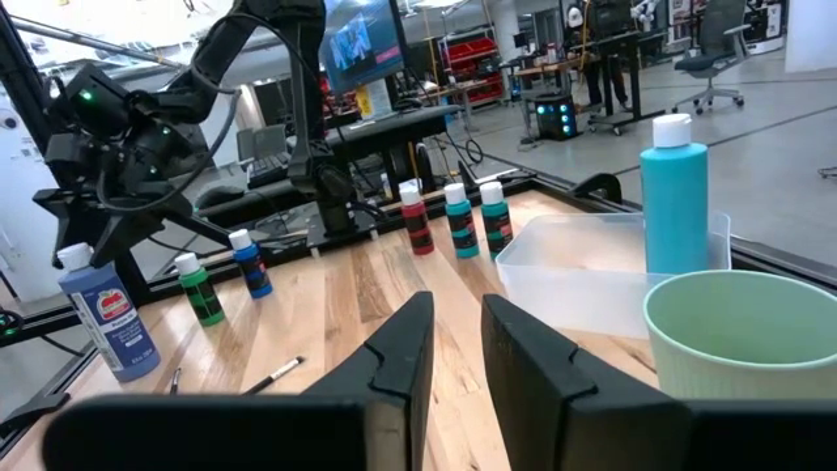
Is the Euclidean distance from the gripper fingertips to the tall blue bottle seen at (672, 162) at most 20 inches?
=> yep
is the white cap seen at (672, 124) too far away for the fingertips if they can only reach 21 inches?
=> nope
